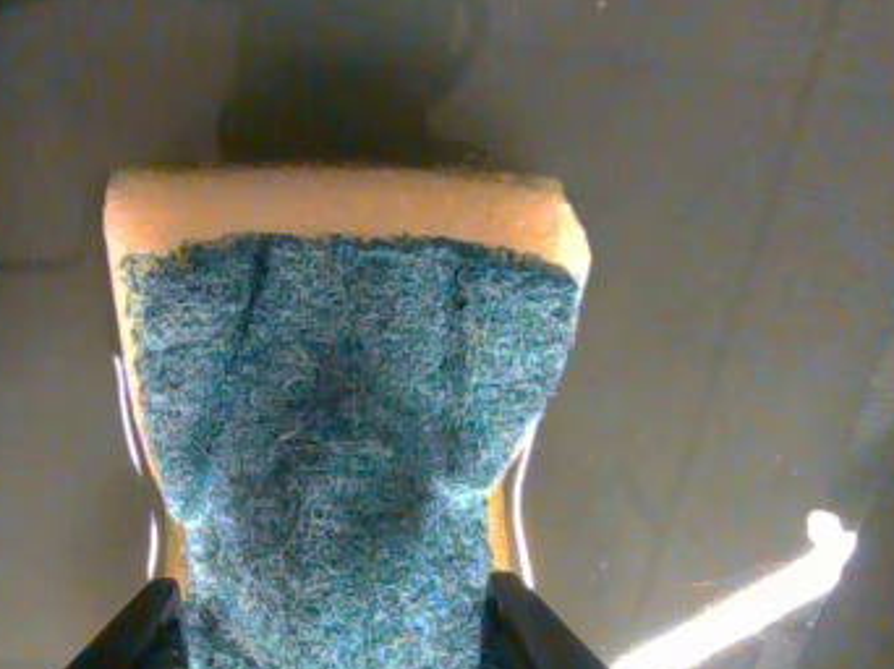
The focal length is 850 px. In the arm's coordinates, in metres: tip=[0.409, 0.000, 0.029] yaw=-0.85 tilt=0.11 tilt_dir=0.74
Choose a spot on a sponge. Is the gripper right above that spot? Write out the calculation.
Sponge: pixel (351, 296)
Spot straight below the gripper: (330, 599)
Offset right in the image ≈ 0.003 m
Offset up in the image ≈ 0.036 m
Image right, in the arm's axes = (cos(yaw), sin(yaw)) = (cos(-0.85), sin(-0.85)) = (0.660, -0.751)
Image up, in the arm's axes = (-sin(yaw), cos(yaw)) = (0.751, 0.660)
Move = offset right · image right + offset up · image up = 0.003 · (0.660, -0.751) + 0.036 · (0.751, 0.660) = (0.029, 0.022) m
Target = tip + move = (0.409, 0.000) + (0.029, 0.022) = (0.438, 0.022) m
Distance to move = √(0.029² + 0.022²) = 0.036 m
Lined up (within 0.02 m)? 0.036 ≥ 0.02, so no
